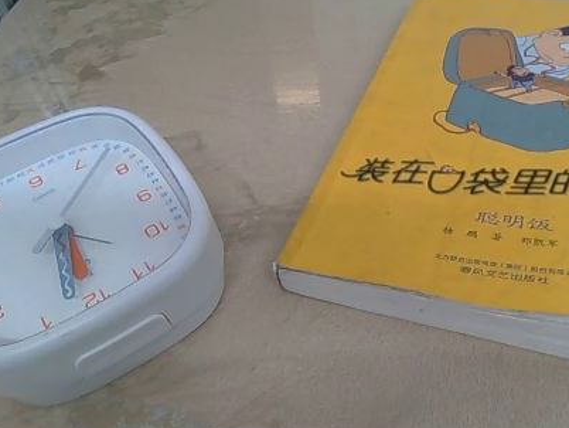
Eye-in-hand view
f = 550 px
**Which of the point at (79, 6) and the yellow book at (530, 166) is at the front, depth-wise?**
The yellow book at (530, 166), by the look of it.

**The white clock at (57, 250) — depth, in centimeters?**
Close to 18.7 centimeters.

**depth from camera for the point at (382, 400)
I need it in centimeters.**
It's roughly 16.8 centimeters from the lens.

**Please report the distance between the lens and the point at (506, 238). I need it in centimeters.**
Roughly 18.2 centimeters from the viewpoint.

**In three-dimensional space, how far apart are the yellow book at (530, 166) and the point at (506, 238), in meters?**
I get 0.041 meters.

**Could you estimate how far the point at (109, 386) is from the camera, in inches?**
That's 7.3 inches.

